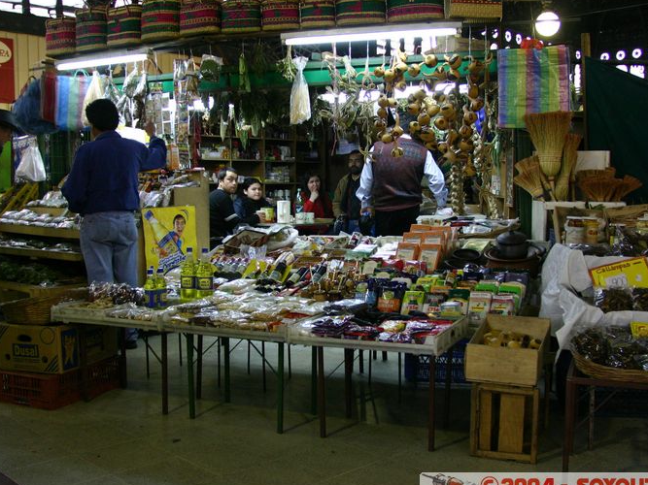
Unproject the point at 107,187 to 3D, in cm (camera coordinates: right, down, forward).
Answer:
(-163, -41, 528)

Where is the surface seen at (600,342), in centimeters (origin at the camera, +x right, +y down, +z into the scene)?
(135, 49, 342)

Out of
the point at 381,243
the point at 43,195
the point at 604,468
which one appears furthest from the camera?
the point at 43,195

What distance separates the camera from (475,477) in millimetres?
3310

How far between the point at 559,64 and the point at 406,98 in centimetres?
195

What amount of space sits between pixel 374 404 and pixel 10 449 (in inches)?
84.6

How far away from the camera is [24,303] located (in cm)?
451

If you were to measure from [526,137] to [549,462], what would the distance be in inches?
121

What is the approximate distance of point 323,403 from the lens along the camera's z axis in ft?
12.6

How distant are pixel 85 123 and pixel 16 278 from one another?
1895 mm

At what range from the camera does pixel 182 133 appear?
6.88 metres

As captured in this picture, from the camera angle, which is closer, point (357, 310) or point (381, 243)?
point (357, 310)

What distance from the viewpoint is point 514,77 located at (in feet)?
18.5

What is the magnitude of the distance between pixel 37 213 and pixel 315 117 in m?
3.60

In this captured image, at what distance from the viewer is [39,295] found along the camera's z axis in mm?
6488

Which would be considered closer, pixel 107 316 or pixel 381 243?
pixel 107 316

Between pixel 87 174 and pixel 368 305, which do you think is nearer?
pixel 368 305

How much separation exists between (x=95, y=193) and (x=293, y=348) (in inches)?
83.6

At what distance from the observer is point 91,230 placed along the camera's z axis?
5328 mm

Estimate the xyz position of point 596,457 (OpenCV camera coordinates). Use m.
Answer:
(1.40, 1.10, 3.58)

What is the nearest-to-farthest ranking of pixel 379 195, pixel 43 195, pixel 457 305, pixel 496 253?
pixel 457 305
pixel 496 253
pixel 379 195
pixel 43 195

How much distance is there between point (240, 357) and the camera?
584cm

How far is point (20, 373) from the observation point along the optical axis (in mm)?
4478
